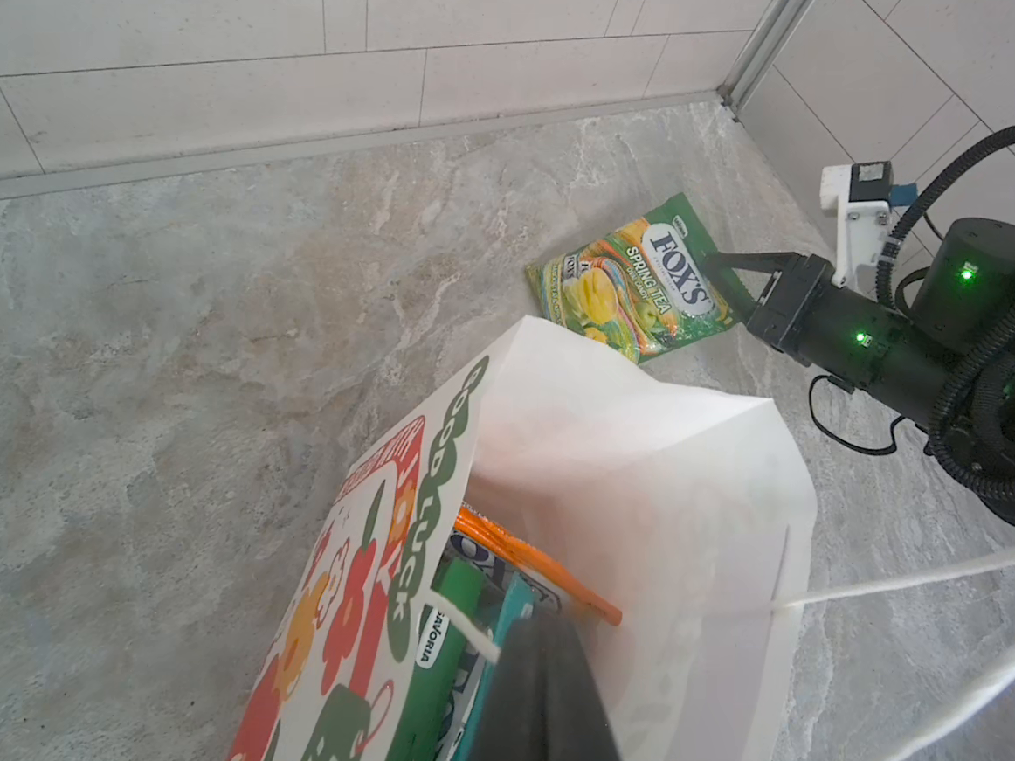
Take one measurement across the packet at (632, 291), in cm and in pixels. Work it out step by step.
Real size ≈ 11.3 cm
Edges: (606, 235), (662, 353)
Apparent size = √((662 - 606)² + (353 - 235)²) = 131 px
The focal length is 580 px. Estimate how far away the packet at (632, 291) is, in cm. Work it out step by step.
Distance from the camera = focal length × real size / apparent size = 580 × 11.3 / 131 = 50.0 cm
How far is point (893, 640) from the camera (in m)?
0.468
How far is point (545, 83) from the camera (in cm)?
67.6
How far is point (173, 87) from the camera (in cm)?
48.8
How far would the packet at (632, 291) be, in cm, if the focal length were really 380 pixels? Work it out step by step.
Distance from the camera = focal length × real size / apparent size = 380 × 11.3 / 131 = 32.8 cm
